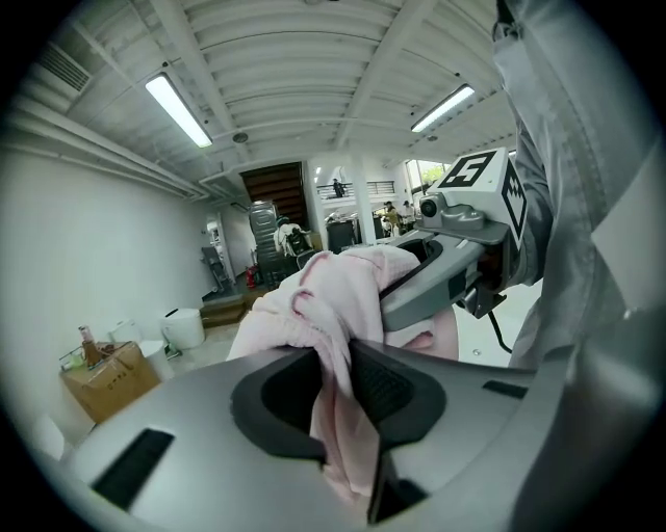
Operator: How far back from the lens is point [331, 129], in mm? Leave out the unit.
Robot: 2162
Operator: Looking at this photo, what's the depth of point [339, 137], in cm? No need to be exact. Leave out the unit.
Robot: 226
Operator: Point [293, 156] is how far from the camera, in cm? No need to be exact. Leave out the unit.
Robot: 246
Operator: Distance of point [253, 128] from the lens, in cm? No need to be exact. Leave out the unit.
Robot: 149
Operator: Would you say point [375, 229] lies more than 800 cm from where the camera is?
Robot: no
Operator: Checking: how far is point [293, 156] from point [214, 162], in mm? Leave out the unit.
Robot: 1449
